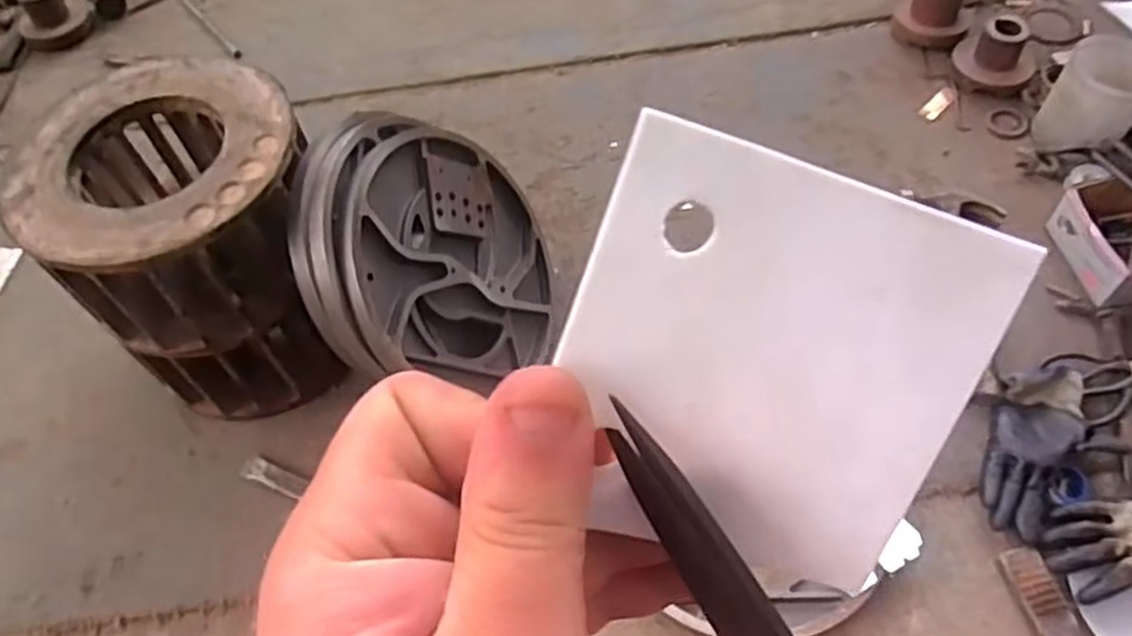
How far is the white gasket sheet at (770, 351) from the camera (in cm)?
16.9
